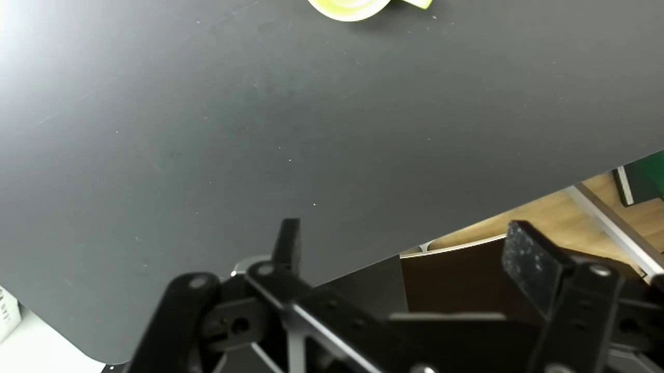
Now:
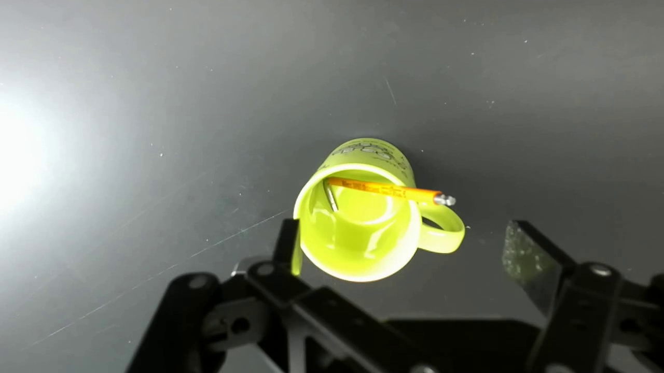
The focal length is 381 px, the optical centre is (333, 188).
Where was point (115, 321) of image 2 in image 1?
[103, 109]
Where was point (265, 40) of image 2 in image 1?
out of view
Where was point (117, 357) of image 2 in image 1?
[104, 148]
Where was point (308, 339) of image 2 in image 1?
on the gripper
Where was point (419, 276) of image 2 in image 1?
[387, 66]
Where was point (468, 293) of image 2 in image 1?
[426, 84]
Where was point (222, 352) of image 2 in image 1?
on the gripper
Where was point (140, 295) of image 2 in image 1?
[128, 81]
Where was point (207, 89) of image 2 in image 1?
out of view
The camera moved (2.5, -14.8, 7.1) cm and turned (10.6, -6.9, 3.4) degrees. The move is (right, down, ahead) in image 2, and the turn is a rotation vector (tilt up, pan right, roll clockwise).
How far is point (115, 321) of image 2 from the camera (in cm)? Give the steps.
Match in image 1: (103, 109)
Lens distortion: small
Without the rotation = (103, 109) rotated by (-10.6, 6.9, -3.4) degrees = (163, 195)
Parallax in y = 195 - 321 = -126 px
Pixels from centre = 195 - 188 = 7 px
Depth = (focal length × move down - pixels from centre × move ahead) / parallax = (381 × (-14.8) - 7 × 7.1) / (-126) = (-5638.8 - 49.7) / (-126) = -5688.5 / (-126) = 45.1 cm
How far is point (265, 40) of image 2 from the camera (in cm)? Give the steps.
Match in image 1: out of view, so can't triangulate
Estimated depth ≈ 32.0 cm
